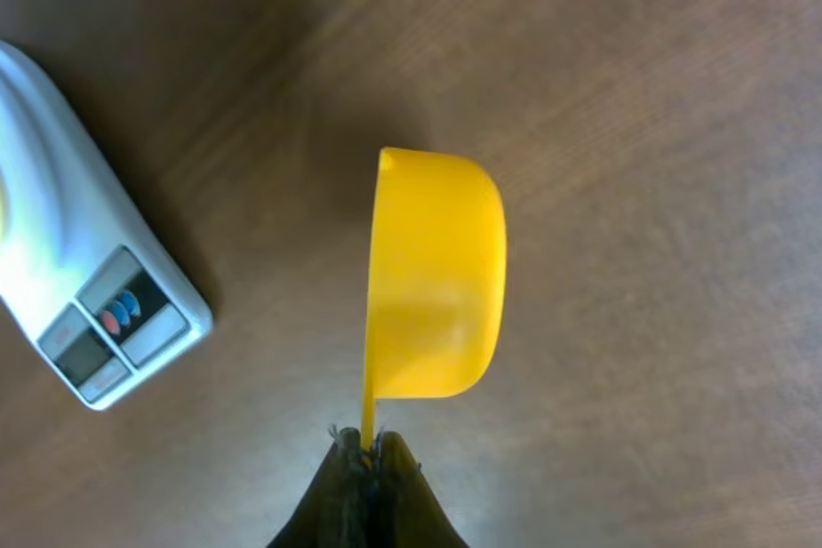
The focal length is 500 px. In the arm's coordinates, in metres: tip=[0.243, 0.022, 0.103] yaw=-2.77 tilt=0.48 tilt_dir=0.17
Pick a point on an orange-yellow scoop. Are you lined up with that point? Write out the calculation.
Orange-yellow scoop: pixel (436, 286)
Where the gripper would land: (510, 277)
Offset right in the picture: about 0.003 m
Offset up in the picture: about 0.028 m
Picture right, in the arm's axes = (cos(yaw), sin(yaw)) = (cos(-2.77), sin(-2.77)) = (-0.932, -0.363)
Picture up, in the arm's axes = (-sin(yaw), cos(yaw)) = (0.363, -0.932)
Move = offset right * picture right + offset up * picture up = 0.003 * (-0.932, -0.363) + 0.028 * (0.363, -0.932) = (0.007, -0.027) m
Goal = tip + move = (0.243, 0.022) + (0.007, -0.027) = (0.250, -0.005) m
Length of the move = sqrt(0.007^2 + (-0.027)^2) = 0.028 m
Lined up (within 0.02 m)? 0.028 >= 0.02, so no
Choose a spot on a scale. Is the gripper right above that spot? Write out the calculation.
Scale: pixel (104, 303)
Where the gripper would land: (510, 277)
Offset right in the picture: about -0.222 m
Offset up in the picture: about -0.044 m
Picture right, in the arm's axes = (cos(yaw), sin(yaw)) = (cos(-2.77), sin(-2.77)) = (-0.932, -0.363)
Picture up, in the arm's axes = (-sin(yaw), cos(yaw)) = (0.363, -0.932)
Move = offset right * picture right + offset up * picture up = -0.222 * (-0.932, -0.363) + (-0.044) * (0.363, -0.932) = (0.191, 0.122) m
Goal = tip + move = (0.243, 0.022) + (0.191, 0.122) = (0.434, 0.144) m
Length of the move = sqrt(0.191^2 + 0.122^2) = 0.227 m
Lined up (within 0.02 m)? 0.227 >= 0.02, so no
